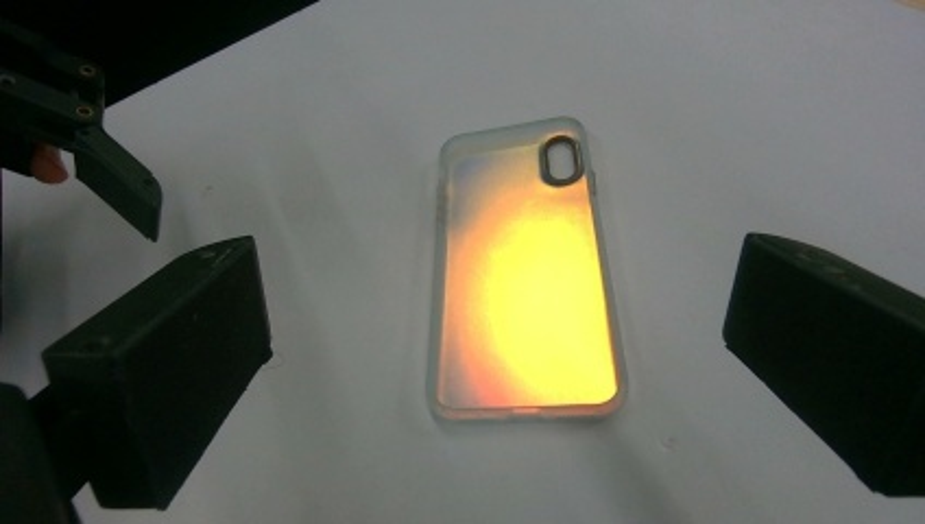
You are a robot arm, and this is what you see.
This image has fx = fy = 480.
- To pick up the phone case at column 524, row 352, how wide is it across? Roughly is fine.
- 7 centimeters wide.
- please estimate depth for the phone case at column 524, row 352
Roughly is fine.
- Roughly 19 centimeters from the viewpoint.
